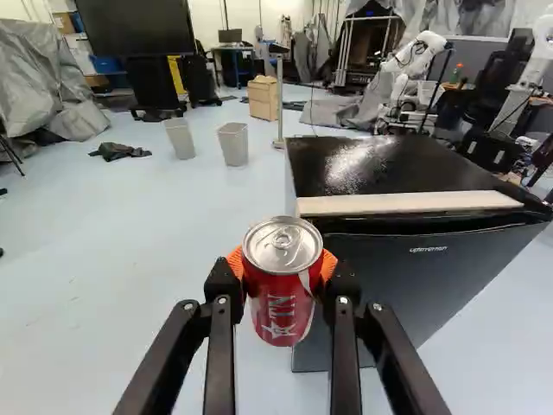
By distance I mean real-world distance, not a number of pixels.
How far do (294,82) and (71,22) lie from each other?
17.741 ft

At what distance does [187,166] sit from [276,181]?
1038 mm

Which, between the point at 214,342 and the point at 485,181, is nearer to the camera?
the point at 214,342

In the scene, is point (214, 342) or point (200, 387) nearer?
point (214, 342)

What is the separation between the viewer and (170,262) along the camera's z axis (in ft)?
4.124

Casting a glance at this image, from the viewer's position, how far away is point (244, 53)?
571.4cm

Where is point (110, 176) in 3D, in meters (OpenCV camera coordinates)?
(-1.755, -0.405, 2.071)

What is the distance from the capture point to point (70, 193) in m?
1.844

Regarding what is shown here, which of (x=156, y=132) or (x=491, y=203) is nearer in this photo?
(x=491, y=203)

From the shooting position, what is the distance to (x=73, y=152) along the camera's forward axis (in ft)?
8.404

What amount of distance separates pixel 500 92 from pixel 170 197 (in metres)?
3.145

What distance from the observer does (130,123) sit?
3537mm

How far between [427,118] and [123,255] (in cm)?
280.1

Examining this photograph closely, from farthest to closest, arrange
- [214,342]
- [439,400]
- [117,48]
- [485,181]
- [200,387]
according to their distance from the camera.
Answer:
1. [117,48]
2. [200,387]
3. [485,181]
4. [214,342]
5. [439,400]

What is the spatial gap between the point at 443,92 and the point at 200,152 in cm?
277.6

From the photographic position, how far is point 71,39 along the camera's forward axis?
3.327 m

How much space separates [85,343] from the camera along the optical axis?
896 mm

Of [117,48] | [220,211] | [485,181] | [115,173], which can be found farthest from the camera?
[117,48]

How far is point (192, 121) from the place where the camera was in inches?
140.66

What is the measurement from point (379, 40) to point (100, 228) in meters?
5.597

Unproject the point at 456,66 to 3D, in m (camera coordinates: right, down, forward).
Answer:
(2.177, -1.898, 2.518)

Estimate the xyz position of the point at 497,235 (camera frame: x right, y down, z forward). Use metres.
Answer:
(0.392, 0.034, 0.369)

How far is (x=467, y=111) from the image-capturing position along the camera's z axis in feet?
7.205
